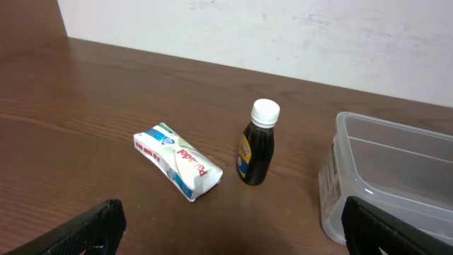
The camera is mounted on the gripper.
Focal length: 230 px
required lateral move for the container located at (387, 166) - right
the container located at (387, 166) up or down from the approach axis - down
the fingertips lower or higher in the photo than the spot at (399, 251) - higher
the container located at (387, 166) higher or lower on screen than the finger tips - higher
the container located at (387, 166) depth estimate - 306 millimetres
